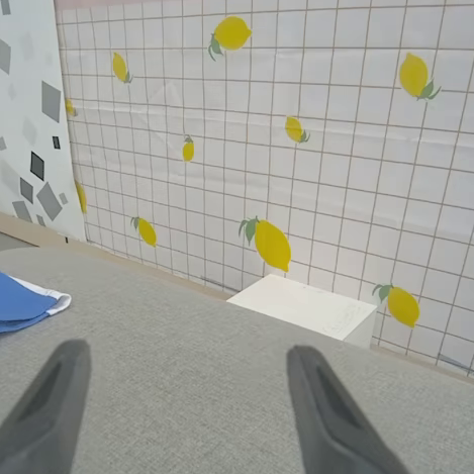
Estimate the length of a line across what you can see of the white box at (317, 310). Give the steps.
True span ≈ 22.5 cm
Endpoints: (246, 288), (371, 327)
Span in pixels = √((371 − 246)² + (327 − 288)²) = 131 px
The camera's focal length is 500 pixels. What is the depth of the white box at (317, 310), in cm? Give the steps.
Distance = focal length × true span ÷ span in pixels = 500 × 22.5 ÷ 131 = 85.9 cm
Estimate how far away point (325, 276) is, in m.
0.896
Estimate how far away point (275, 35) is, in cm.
78.8
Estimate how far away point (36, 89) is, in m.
1.219
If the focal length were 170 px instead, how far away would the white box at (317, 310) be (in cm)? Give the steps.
Distance = focal length × true span ÷ span in pixels = 170 × 22.5 ÷ 131 = 29.2 cm
